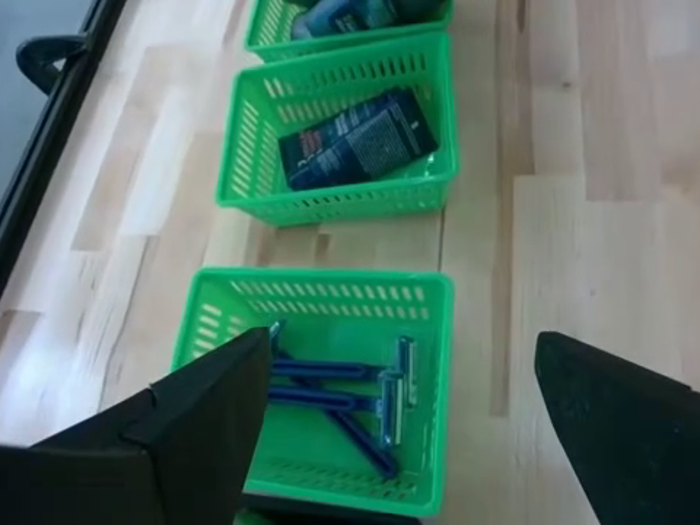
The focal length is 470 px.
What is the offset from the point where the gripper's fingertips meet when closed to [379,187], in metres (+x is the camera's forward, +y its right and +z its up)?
(0.165, 0.005, 0.064)

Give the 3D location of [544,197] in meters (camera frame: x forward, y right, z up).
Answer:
(0.301, 0.126, 0.042)

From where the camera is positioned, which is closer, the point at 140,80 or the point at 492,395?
the point at 492,395

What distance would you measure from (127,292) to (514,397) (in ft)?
0.930

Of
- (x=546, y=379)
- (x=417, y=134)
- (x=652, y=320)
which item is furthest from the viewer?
(x=417, y=134)

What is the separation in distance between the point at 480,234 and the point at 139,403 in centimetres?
26.3

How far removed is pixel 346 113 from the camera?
342 mm

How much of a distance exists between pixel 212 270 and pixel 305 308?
0.200ft

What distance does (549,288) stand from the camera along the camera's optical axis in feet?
0.911

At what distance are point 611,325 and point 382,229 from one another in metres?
0.151

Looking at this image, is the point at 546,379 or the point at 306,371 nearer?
the point at 546,379

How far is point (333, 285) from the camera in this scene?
264 mm

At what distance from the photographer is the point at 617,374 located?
0.079 m

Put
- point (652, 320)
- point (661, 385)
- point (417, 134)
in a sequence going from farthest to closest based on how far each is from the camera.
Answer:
1. point (417, 134)
2. point (652, 320)
3. point (661, 385)

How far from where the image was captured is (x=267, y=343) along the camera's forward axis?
0.103m

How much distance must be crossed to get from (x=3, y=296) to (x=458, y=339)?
0.369 m

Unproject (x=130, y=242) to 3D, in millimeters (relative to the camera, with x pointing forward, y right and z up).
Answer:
(378, -174, 16)

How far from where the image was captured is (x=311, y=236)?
0.335 metres

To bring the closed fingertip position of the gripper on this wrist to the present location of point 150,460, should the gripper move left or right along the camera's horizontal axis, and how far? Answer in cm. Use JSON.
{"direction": "left", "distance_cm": 3.7}

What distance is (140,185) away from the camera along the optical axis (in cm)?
40.0

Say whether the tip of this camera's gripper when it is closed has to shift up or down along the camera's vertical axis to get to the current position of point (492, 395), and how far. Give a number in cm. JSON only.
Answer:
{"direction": "down", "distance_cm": 5.5}

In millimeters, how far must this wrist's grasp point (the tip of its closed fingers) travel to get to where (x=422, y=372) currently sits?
171

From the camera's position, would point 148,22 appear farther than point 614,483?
Yes

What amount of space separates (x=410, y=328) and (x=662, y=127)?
210 millimetres

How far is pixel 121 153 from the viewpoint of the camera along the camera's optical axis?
16.63 inches

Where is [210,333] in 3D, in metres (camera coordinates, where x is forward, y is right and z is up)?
(0.289, -0.085, -0.043)

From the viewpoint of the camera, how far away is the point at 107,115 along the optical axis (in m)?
0.449
